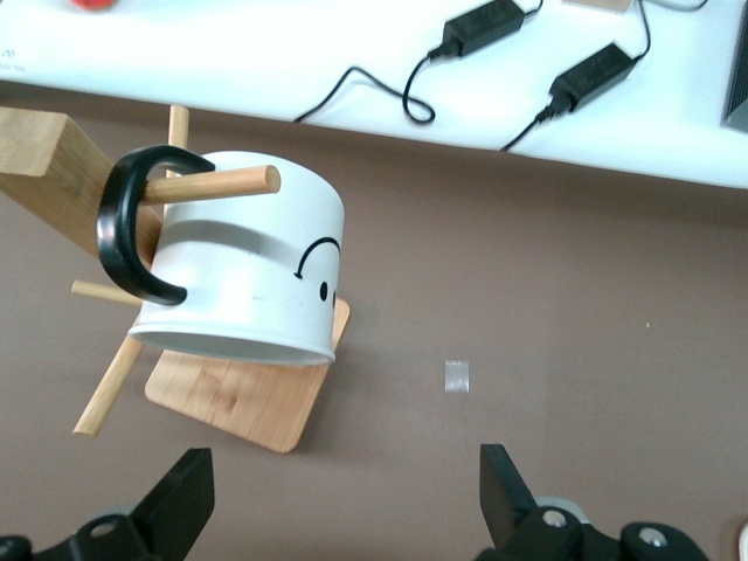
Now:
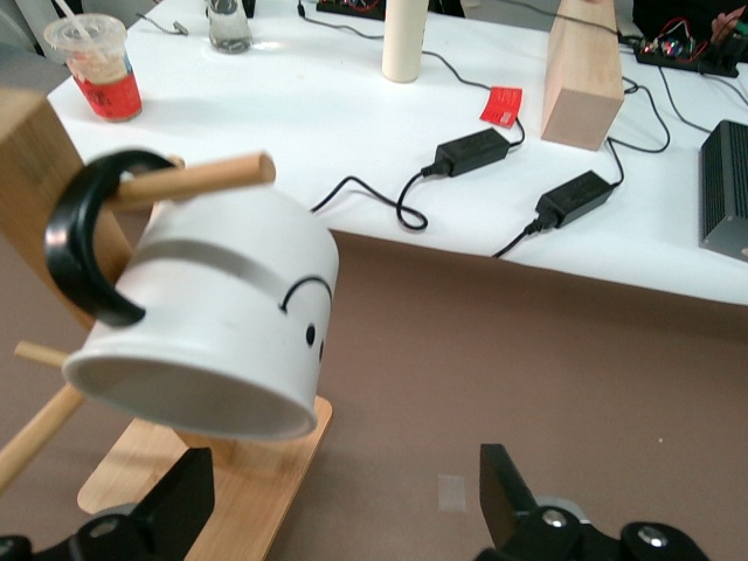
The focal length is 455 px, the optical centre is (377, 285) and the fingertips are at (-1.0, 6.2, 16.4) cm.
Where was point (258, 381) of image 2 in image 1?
[284, 342]
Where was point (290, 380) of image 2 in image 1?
[309, 334]
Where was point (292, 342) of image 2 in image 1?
[309, 302]
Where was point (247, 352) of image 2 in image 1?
[272, 319]
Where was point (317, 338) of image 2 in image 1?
[329, 291]
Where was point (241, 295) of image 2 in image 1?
[262, 270]
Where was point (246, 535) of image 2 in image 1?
[285, 415]
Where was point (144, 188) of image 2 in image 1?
[168, 192]
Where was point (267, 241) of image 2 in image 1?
[278, 216]
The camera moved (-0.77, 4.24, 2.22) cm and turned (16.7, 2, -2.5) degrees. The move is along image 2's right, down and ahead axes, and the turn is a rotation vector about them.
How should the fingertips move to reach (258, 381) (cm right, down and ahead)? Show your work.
Same point in image 1: (284, 342)
Lens distortion: small
Without the rotation = (284, 342) rotated by (-16.7, -2, 2.5) degrees = (253, 482)
Shift in y = 482 − 381 = 101 px
Pixels from centre = 482 − 285 = 197 px
Depth = (focal length × move down − pixels from centre × move ahead) / shift = (455 × 4.24 − 197 × 2.22) / 101 = (1929.2 − 437.34) / 101 = 1491.86 / 101 = 14.8 cm
Right of the camera = (x − centre x) × depth / focal length = (258 − 377) × 14.8 / 455 = -3.9 cm
Down from the camera = (y − centre y) × depth / focal length = (381 − 285) × 14.8 / 455 = 3.1 cm
Offset = (right, down, depth) − fingertips = (-3.9, 3.1, 14.8) − (-1.0, 6.2, 16.4) = (-2.9, -3.1, -1.6) cm
Would the fingertips close on that exact spot? no
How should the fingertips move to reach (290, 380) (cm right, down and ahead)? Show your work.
Same point in image 1: (309, 334)
Lens distortion: small
Without the rotation = (309, 334) rotated by (-16.7, -2, 2.5) degrees = (281, 474)
Shift in y = 474 − 380 = 94 px
Pixels from centre = 474 − 285 = 189 px
Depth = (focal length × move down − pixels from centre × move ahead) / shift = (455 × 4.24 − 189 × 2.22) / 94 = (1929.2 − 419.58) / 94 = 1509.62 / 94 = 16.1 cm
Right of the camera = (x − centre x) × depth / focal length = (290 − 377) × 16.1 / 455 = -3.1 cm
Down from the camera = (y − centre y) × depth / focal length = (380 − 285) × 16.1 / 455 = 3.4 cm
Offset = (right, down, depth) − fingertips = (-3.1, 3.4, 16.1) − (-1.0, 6.2, 16.4) = (-2.1, -2.8, -0.3) cm
Would the fingertips close on that exact spot? no
